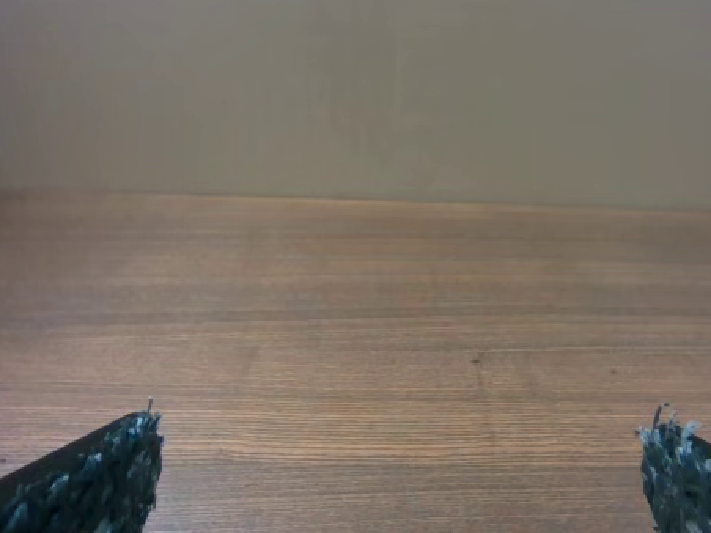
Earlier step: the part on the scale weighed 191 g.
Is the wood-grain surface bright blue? No, it's brown.
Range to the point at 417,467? Somewhere near 295mm.
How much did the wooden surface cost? Can't tell from the photo.
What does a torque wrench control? How tightly a fastener is turned.
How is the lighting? The lighting is soft and rather dim, without harsh glare.
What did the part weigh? The part weighed 191 g.
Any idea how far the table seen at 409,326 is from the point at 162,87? Close to 396mm.
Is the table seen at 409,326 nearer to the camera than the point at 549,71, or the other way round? The table seen at 409,326 is in front.
